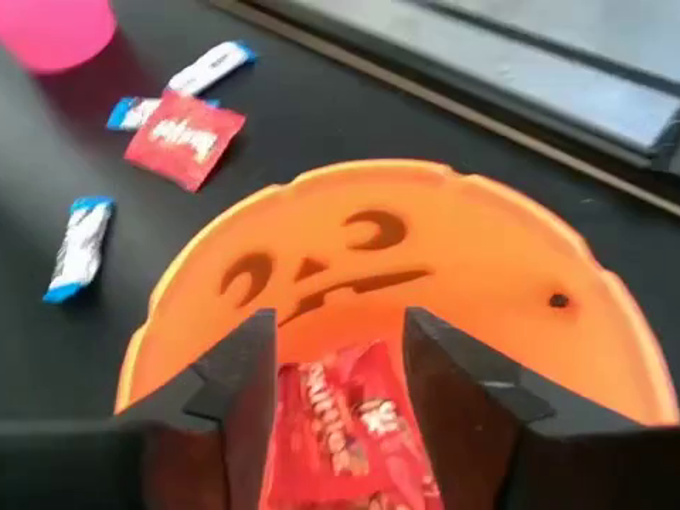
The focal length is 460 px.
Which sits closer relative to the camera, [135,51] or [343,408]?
[343,408]

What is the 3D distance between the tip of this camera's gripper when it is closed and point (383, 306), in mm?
168

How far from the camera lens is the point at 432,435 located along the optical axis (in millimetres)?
89

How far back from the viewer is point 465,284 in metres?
0.238

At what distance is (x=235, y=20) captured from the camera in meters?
0.474

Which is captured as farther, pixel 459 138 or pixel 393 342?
pixel 459 138

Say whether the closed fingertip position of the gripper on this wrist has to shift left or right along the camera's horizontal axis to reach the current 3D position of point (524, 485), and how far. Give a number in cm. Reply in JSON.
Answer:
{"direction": "right", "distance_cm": 2.3}

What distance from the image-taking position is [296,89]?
0.416m

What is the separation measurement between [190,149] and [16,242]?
0.525 feet

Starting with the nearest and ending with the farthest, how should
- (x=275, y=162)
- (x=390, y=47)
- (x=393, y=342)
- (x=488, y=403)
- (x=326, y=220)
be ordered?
(x=488, y=403) → (x=326, y=220) → (x=393, y=342) → (x=275, y=162) → (x=390, y=47)

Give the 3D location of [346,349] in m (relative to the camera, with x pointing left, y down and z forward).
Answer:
(-0.003, 0.054, 0.269)

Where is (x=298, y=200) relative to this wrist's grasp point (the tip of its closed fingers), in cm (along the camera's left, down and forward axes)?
(1.9, -4.1, 8.9)

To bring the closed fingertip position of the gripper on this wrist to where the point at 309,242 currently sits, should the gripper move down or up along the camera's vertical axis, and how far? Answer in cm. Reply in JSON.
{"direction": "up", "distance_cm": 2.3}

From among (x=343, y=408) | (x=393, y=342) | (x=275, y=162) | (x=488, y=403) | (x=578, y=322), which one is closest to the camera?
(x=488, y=403)

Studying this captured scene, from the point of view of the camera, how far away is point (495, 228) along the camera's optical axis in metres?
0.195

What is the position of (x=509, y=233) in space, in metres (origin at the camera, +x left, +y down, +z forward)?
(-0.068, -0.009, 0.192)

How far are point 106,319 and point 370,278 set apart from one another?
193 mm

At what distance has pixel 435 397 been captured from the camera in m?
0.086

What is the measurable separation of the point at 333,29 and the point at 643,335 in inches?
14.88

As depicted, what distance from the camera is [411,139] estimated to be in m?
0.380

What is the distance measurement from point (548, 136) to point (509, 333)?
0.207m

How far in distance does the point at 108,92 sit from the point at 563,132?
40.6 cm

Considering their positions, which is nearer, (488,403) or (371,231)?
(488,403)

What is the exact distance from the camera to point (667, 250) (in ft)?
1.054

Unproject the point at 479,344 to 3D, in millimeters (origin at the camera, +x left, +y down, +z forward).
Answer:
(-25, 16, 85)

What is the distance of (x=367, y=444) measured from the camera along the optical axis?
0.229m

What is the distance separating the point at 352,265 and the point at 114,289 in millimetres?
189
